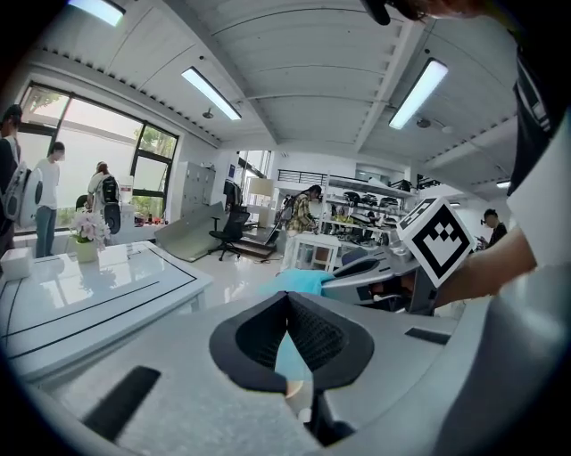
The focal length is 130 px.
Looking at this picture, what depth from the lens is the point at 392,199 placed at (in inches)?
87.59

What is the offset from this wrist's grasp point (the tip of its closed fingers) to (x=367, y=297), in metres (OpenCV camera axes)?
(0.089, 0.031, 0.023)

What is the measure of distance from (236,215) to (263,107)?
7.289 ft

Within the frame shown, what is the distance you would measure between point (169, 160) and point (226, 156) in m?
1.903

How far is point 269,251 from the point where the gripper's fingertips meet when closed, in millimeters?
2952

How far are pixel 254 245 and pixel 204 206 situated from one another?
1.642 meters

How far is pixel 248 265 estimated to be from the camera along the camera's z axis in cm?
231.8

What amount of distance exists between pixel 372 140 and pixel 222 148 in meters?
3.930

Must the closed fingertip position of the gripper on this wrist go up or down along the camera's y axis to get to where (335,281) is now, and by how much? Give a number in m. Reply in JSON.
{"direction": "down", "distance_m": 0.022}

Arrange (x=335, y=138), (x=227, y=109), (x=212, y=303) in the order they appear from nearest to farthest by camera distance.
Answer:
1. (x=212, y=303)
2. (x=227, y=109)
3. (x=335, y=138)

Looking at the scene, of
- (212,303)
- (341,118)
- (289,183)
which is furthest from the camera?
(289,183)

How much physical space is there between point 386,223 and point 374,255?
2889 mm

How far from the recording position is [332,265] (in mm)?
1675

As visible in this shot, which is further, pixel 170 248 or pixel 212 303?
pixel 170 248

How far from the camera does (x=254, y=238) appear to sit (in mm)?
3517

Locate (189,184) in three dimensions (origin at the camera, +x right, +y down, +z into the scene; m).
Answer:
(-2.113, -0.910, 2.561)

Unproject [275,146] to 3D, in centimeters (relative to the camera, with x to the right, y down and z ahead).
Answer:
(-24.7, -202.0, 313.4)

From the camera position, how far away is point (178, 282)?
1.200 feet

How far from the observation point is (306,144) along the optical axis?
9.706 ft

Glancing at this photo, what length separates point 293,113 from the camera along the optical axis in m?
2.044

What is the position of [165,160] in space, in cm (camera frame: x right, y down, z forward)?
(-280.6, -153.2, 236.4)

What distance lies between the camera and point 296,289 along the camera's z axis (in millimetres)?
181

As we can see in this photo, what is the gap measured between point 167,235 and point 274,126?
311.4cm

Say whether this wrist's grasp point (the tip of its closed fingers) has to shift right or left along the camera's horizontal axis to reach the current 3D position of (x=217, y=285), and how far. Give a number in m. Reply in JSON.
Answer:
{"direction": "left", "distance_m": 0.891}

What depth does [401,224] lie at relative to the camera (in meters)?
0.143

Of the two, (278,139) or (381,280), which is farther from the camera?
(278,139)

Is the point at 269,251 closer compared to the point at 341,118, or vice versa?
the point at 341,118
